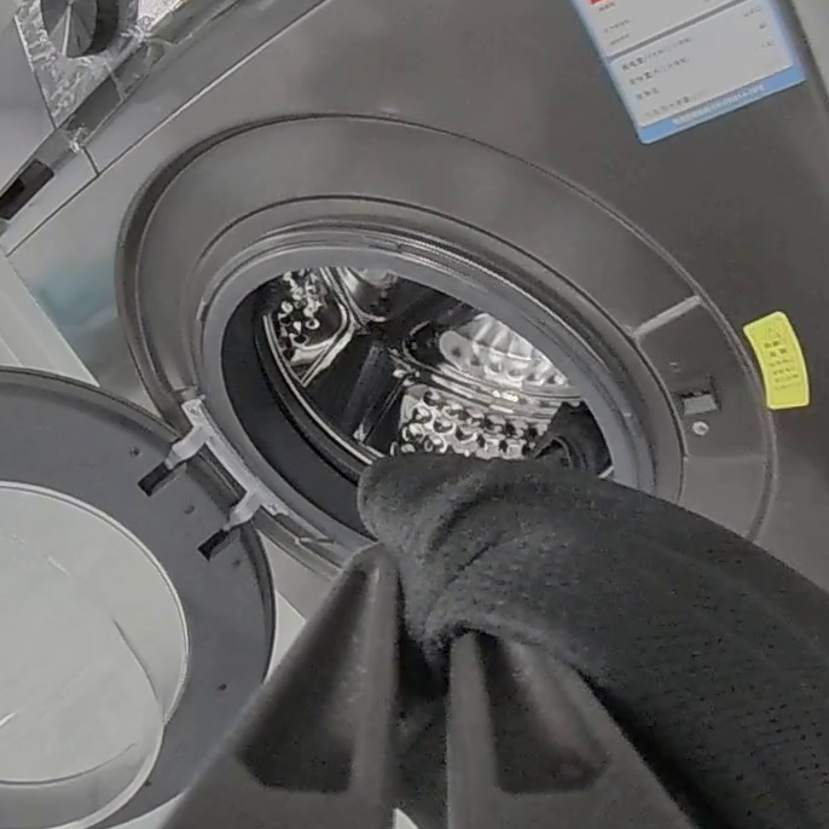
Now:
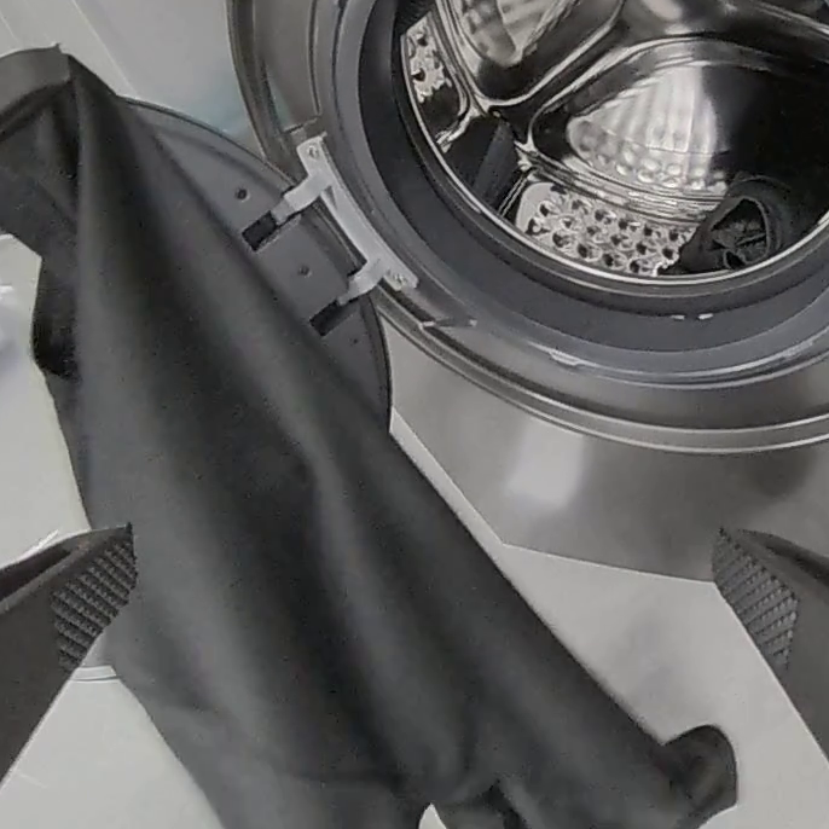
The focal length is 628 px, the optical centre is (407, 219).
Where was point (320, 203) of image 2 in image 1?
[205, 449]
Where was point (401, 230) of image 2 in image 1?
[268, 473]
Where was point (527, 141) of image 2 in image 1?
[402, 351]
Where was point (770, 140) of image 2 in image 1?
hidden
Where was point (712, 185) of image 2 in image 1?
[565, 386]
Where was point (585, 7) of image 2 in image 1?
hidden
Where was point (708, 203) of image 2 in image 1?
[561, 404]
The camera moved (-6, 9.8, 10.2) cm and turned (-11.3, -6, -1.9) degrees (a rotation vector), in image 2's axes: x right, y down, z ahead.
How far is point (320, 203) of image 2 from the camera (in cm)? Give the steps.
Same point in image 1: (205, 449)
Lens distortion: too large to triangulate
Depth by eye ≈ 44.5 cm
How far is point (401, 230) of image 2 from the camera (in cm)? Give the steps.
Same point in image 1: (268, 473)
Lens distortion: too large to triangulate
Depth by eye ≈ 42.6 cm
